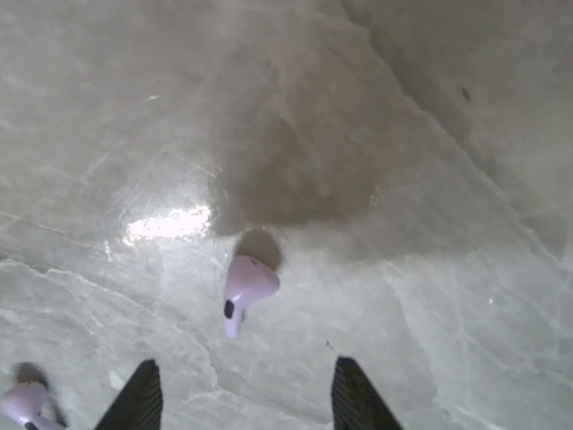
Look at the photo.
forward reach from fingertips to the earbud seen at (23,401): 3.2 cm.
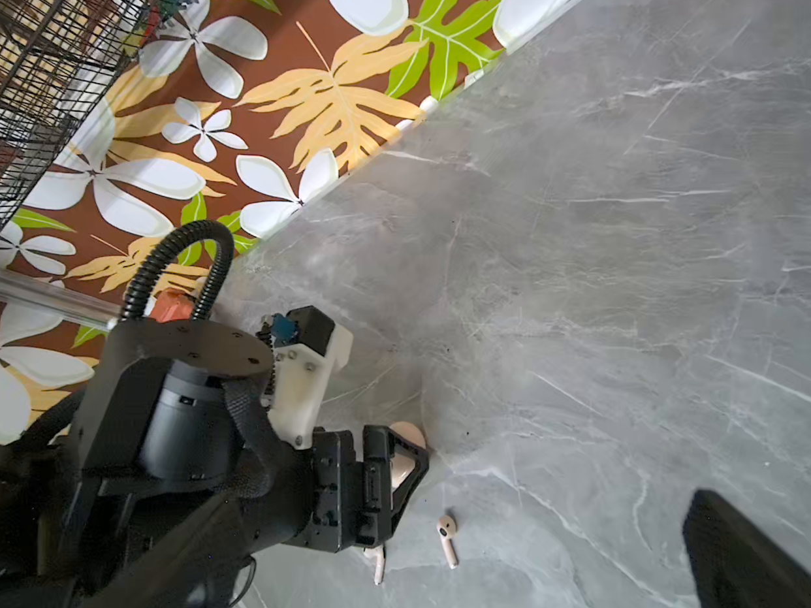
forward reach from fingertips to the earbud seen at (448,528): 15.7 cm.
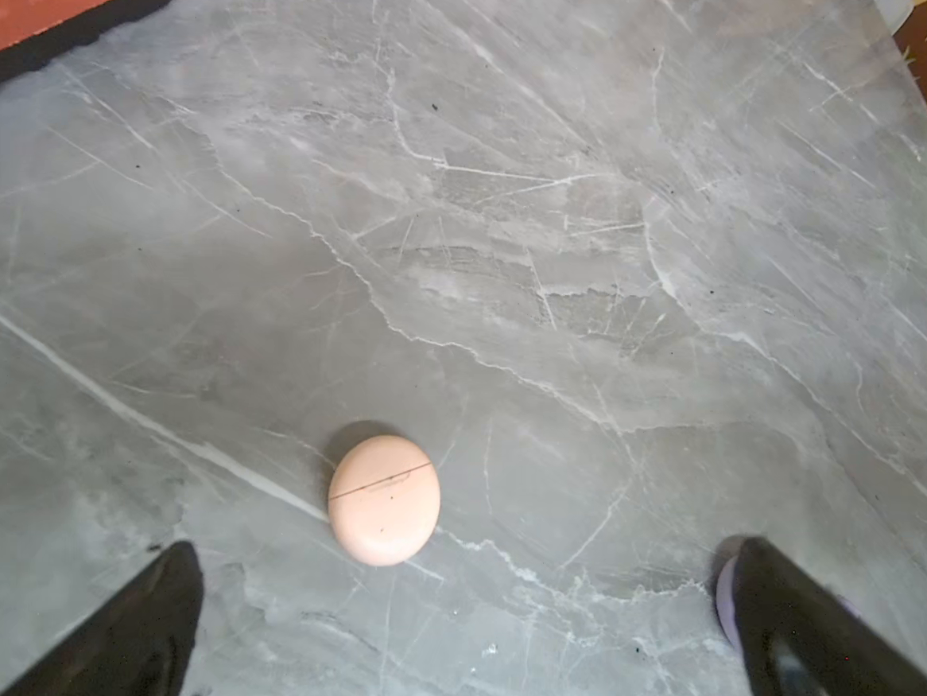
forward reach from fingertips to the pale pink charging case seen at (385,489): 10.6 cm.
